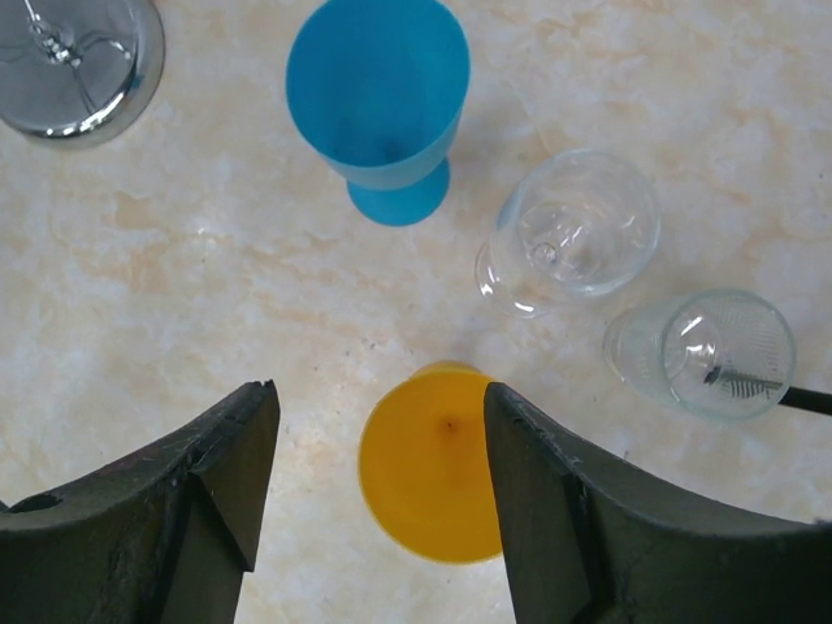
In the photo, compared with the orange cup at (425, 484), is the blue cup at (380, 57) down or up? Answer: up
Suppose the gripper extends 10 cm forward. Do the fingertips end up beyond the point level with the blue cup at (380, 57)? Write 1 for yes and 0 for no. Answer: 0
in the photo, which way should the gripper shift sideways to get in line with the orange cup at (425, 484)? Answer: right
